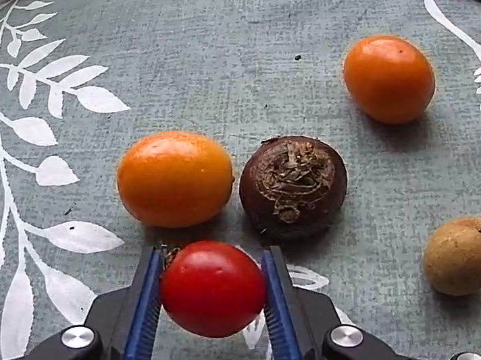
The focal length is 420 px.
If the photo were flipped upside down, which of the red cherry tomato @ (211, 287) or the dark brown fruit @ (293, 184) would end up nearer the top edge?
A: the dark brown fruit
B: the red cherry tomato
B
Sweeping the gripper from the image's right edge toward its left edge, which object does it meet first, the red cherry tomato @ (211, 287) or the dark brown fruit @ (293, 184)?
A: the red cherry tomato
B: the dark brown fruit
B
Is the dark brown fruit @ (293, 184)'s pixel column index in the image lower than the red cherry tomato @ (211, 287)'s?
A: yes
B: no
B
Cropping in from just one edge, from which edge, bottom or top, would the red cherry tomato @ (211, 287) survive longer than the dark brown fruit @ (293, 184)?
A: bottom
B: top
B
